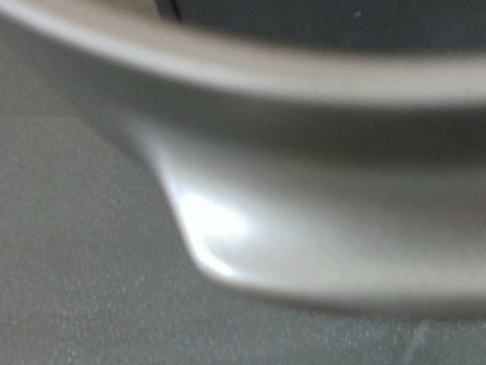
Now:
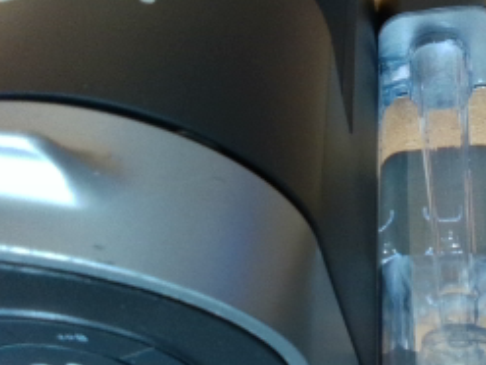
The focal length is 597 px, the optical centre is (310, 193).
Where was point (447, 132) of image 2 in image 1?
out of view
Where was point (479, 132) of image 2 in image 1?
out of view
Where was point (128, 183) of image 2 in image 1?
out of view
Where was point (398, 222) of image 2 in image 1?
out of view
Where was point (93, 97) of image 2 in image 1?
out of view
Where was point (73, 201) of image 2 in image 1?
out of view
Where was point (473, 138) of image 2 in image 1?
out of view
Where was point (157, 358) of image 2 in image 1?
out of view
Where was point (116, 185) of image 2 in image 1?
out of view
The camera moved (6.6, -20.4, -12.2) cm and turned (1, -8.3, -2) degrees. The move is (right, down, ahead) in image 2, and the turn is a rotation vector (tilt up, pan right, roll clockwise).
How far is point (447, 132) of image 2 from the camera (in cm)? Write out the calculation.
Same point in image 1: out of view, so can't triangulate
Depth by eye ≈ 34.4 cm
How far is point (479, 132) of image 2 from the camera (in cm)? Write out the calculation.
Same point in image 1: out of view, so can't triangulate
Depth by eye ≈ 34.5 cm
